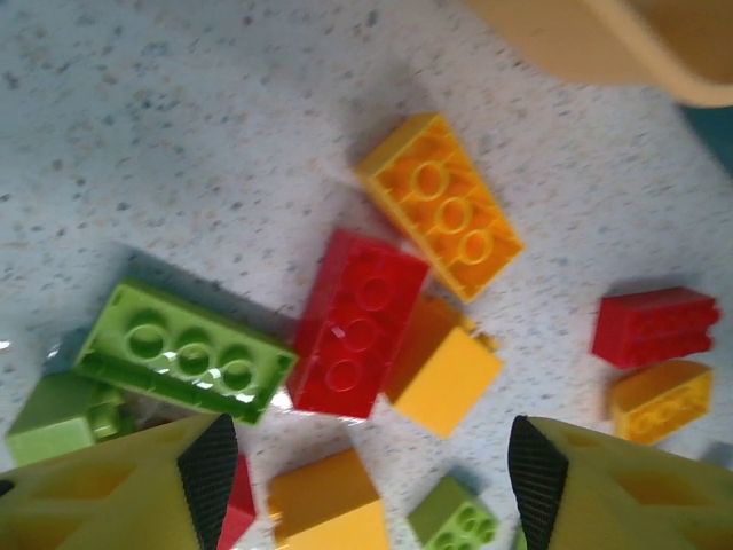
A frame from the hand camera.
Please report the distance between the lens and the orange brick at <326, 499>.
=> ~0.174 m.
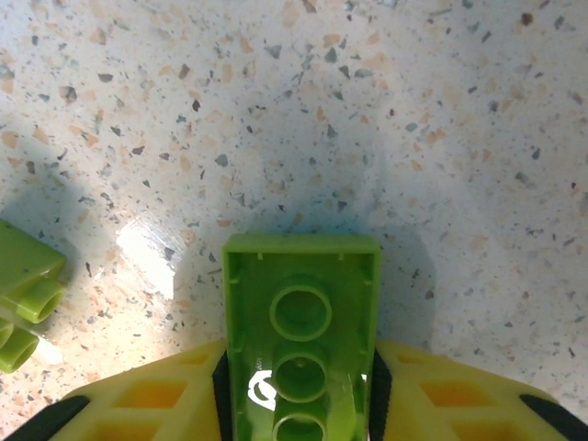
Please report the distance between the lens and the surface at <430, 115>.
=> ~0.077 m.
